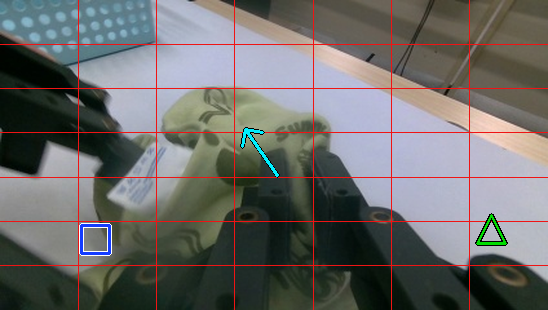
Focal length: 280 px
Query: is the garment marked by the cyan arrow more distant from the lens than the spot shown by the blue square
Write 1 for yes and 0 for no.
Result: 0
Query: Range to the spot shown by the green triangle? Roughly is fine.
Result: 22 cm
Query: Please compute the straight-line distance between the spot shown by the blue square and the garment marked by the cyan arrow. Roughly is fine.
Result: 14 cm
